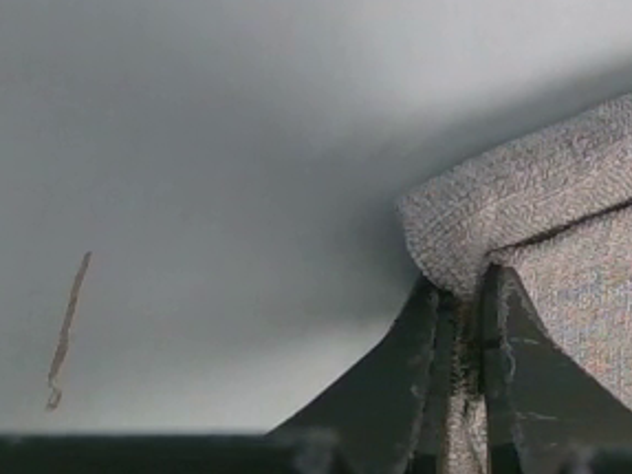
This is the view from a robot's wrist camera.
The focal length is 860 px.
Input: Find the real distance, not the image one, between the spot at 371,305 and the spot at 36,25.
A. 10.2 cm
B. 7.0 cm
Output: B.
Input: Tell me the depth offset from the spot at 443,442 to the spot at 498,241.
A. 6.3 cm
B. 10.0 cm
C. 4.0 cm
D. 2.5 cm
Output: A.
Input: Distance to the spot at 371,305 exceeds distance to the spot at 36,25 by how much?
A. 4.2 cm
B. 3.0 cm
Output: A.
